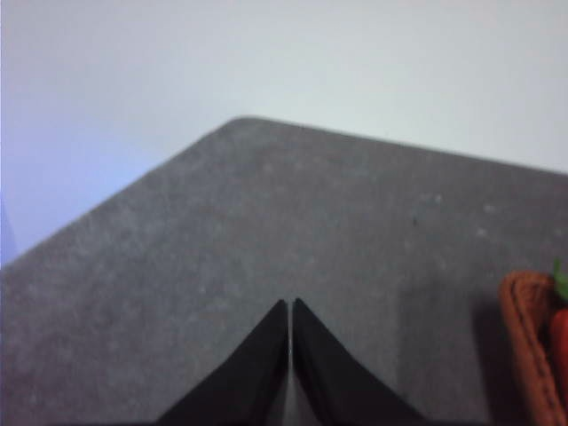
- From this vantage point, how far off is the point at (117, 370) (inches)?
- 11.0 inches
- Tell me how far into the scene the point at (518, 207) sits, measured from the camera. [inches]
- 22.2 inches
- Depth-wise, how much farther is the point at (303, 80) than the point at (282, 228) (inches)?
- 11.3 inches
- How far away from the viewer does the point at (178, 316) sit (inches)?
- 12.9 inches
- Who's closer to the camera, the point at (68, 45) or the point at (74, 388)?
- the point at (74, 388)
